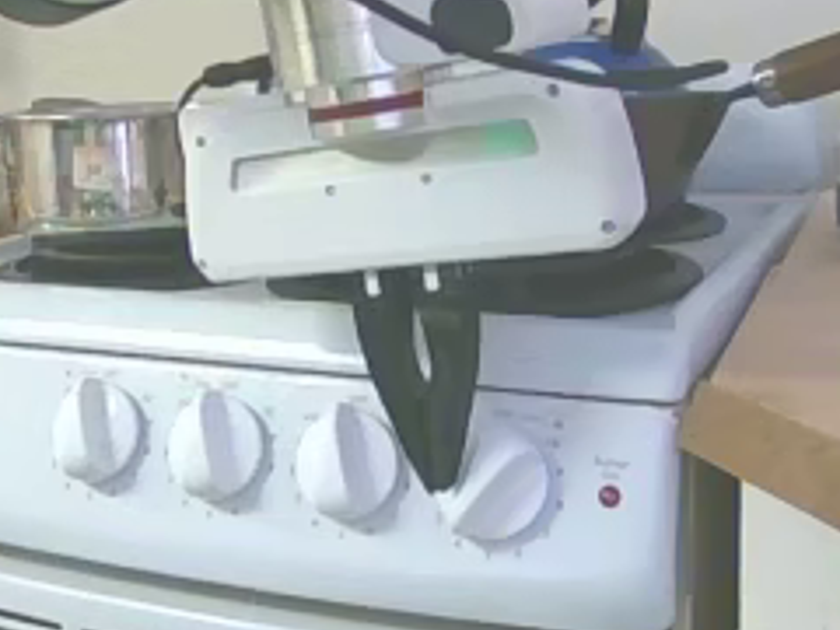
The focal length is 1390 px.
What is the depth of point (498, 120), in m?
0.538
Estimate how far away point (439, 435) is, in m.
0.578
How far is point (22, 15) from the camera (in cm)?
56.3
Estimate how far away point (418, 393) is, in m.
0.584
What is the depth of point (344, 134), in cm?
57.3
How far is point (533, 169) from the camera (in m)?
0.531
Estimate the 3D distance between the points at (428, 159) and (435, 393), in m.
0.099
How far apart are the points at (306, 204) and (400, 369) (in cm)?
8.0
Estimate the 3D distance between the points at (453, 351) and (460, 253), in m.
0.044
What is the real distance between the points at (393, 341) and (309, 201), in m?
0.069
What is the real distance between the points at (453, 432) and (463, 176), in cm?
11.0
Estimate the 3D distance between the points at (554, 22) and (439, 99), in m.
0.053
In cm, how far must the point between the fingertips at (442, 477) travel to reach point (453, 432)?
2.8
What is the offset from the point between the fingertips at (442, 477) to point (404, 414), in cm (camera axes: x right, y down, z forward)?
-1.7, -2.8, -0.7
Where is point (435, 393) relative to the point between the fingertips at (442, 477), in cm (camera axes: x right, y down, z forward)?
-0.5, -3.8, -1.6
